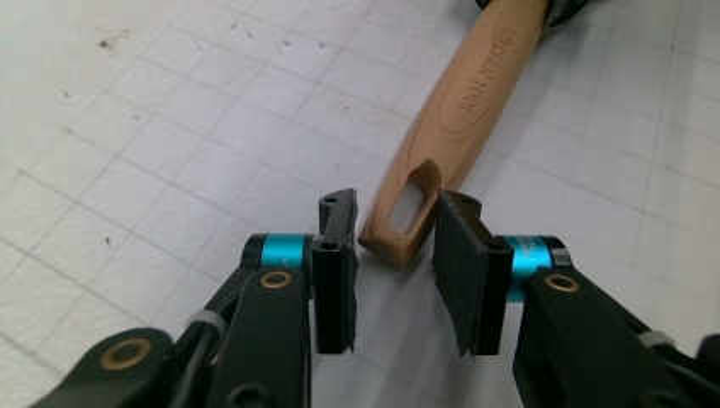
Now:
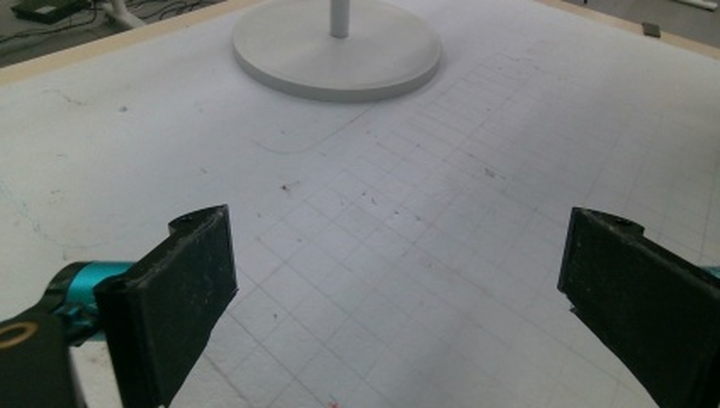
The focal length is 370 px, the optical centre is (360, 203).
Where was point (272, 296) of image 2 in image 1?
[101, 212]
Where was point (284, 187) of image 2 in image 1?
[104, 44]
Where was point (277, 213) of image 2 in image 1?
[97, 84]
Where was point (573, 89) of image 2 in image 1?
out of view
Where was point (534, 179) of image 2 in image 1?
out of view
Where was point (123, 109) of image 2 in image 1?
out of view
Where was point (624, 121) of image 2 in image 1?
out of view
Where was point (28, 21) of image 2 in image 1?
out of view
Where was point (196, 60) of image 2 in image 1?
out of view
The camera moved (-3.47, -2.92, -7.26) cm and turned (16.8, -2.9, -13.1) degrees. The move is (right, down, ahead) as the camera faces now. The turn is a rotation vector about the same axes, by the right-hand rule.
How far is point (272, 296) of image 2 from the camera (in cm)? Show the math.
Match in image 1: (101, 212)
Lens distortion: small
Without the rotation = (101, 212) rotated by (-16.8, 2.9, 13.1) degrees = (114, 263)
Disparity in x = 114 - 272 = -158 px
Pixels from centre = 114 - 360 = -246 px
Depth = (focal length · move right - pixels from centre · move ahead) / disparity = (370 · (-3.47) - (-246) · (-7.26)) / (-158) = (-1283.9 - 1785.96) / (-158) = -3069.86 / (-158) = 19.4 cm
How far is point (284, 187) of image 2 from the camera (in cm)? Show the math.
Match in image 1: (104, 44)
Lens distortion: small
Without the rotation = (104, 44) rotated by (-16.8, 2.9, 13.1) degrees = (178, 119)
Disparity in x = 178 - 284 = -106 px
Pixels from centre = 178 - 360 = -182 px
Depth = (focal length · move right - pixels from centre · move ahead) / disparity = (370 · (-3.47) - (-182) · (-7.26)) / (-106) = (-1283.9 - 1321.32) / (-106) = -2605.22 / (-106) = 24.6 cm
